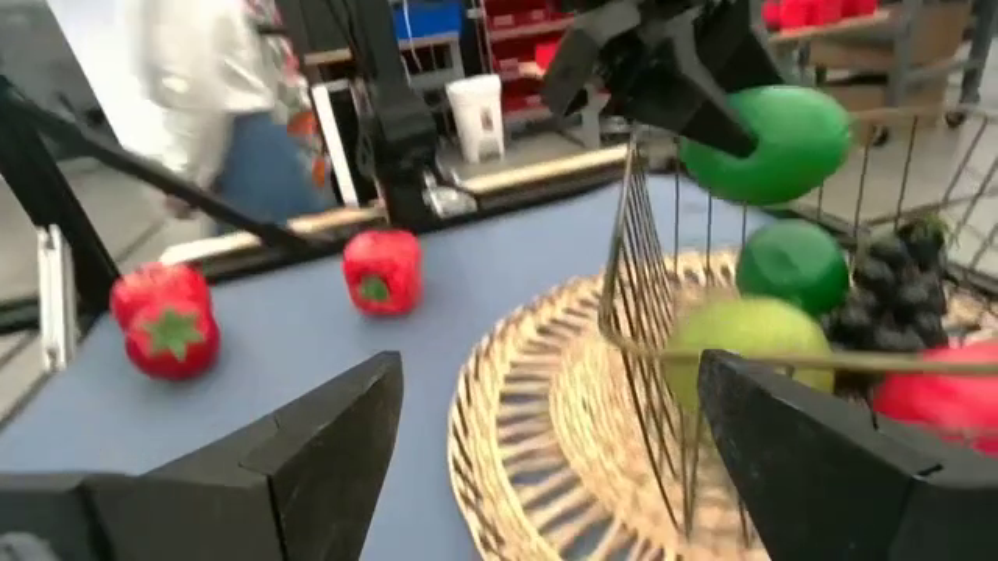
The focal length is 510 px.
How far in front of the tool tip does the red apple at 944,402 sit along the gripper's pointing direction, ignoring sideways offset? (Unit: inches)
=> 2.8 in.
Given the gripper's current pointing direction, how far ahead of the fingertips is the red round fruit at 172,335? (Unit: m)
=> 0.259 m.
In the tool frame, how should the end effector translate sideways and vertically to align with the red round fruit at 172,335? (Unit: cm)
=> 27.0 cm to the left, then 12.3 cm down.
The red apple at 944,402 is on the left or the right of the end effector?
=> Right.
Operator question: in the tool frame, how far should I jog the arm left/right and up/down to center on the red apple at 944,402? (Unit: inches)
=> 6.4 in to the right, then 2.2 in down.
